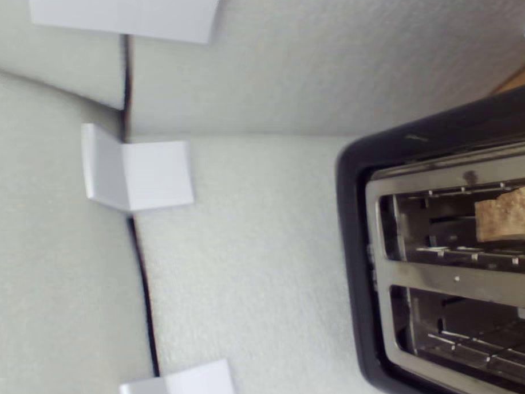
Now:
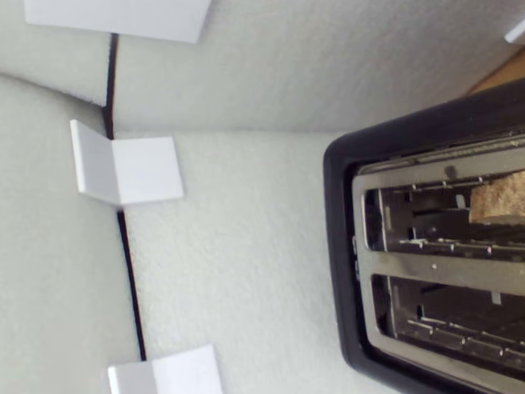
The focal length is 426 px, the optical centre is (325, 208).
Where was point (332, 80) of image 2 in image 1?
[349, 82]
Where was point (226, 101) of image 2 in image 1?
[238, 104]
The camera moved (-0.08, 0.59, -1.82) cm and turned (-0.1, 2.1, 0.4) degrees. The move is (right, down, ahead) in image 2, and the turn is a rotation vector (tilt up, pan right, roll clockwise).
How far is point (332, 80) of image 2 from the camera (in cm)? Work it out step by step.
In image 1: (349, 82)
Lens distortion: small
Without the rotation = (349, 82) rotated by (0.1, -2.1, -0.4) degrees = (332, 81)
Disparity in y = 81 - 80 = 1 px, too small to triangulate
Estimated depth ≈ 46.1 cm
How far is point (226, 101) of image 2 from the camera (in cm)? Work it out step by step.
In image 1: (238, 104)
Lens distortion: small
Without the rotation = (238, 104) rotated by (0.1, -2.1, -0.4) degrees = (221, 103)
Disparity in x = 221 - 226 = -5 px, too small to triangulate
Estimated depth ≈ 44.8 cm
